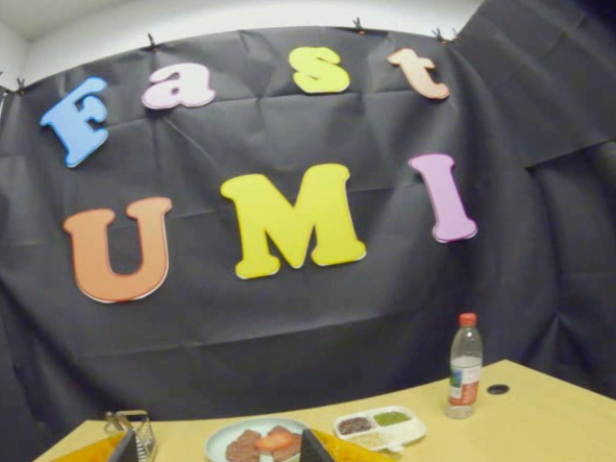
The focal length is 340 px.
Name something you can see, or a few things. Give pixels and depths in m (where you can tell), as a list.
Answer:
- white divided tray (380,426): 0.526 m
- plastic bottle (464,367): 0.528 m
- pale green plate (219,447): 0.485 m
- metal rack (139,426)
- wooden table (521,426)

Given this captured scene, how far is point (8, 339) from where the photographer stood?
61.8 centimetres

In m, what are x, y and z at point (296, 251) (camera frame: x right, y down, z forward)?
(-0.030, 0.063, 0.900)

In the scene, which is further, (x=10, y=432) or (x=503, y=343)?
(x=503, y=343)

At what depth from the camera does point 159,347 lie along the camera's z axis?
30.22 inches

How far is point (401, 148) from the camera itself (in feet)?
3.31

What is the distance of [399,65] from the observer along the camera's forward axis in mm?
1072

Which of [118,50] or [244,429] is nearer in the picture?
[244,429]

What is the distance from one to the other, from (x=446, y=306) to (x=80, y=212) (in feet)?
3.68

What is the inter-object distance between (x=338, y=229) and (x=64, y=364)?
904mm

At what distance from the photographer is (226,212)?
88.8 centimetres

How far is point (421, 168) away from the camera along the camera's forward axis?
3.278ft

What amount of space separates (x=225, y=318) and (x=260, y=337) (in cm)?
10.7

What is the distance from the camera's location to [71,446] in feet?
1.45

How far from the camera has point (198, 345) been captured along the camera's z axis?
79.1 cm

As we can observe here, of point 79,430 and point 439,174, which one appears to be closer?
point 79,430

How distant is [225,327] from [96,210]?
1.744ft

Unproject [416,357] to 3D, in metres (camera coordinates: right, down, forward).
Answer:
(0.339, 0.400, 0.889)
